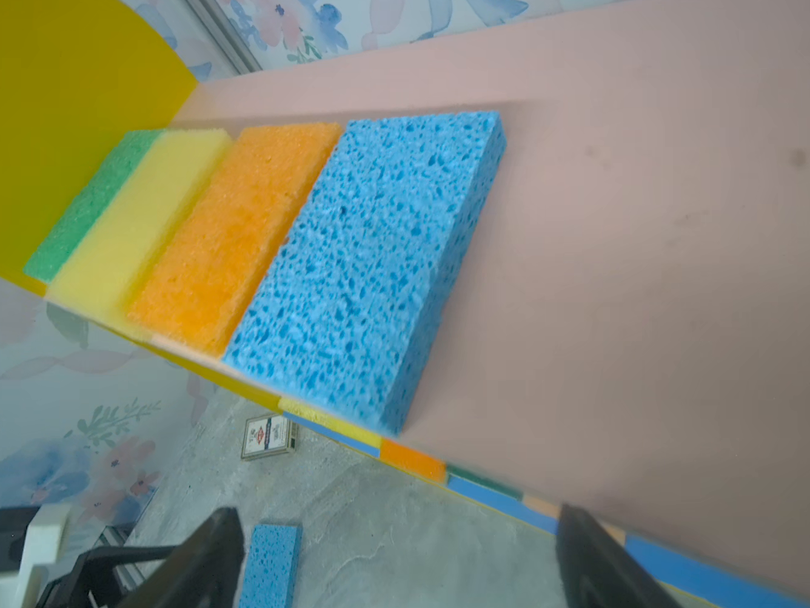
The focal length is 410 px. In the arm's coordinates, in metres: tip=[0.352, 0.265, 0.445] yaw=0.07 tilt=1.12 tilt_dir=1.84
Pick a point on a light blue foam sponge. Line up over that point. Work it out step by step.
Light blue foam sponge: at (338, 329)
Going straight down, the gripper lands at: (427, 542)
Gap right in the image ~ -0.023 m
Gap up in the image ~ 0.060 m
Image right, in the arm's axes = (cos(yaw), sin(yaw)) = (cos(0.07), sin(0.07)) = (0.998, 0.070)
Image up, in the arm's axes = (-sin(yaw), cos(yaw)) = (-0.070, 0.998)
Move = gap right * image right + gap up * image up = -0.023 * (0.998, 0.070) + 0.060 * (-0.070, 0.998) = (-0.027, 0.058) m
Goal = tip + move = (0.352, 0.265) + (-0.027, 0.058) = (0.325, 0.323) m
Distance to move = sqrt((-0.027)**2 + 0.058**2) = 0.064 m
Lined up before the move (within 0.02 m)? 0.064 >= 0.02, so no
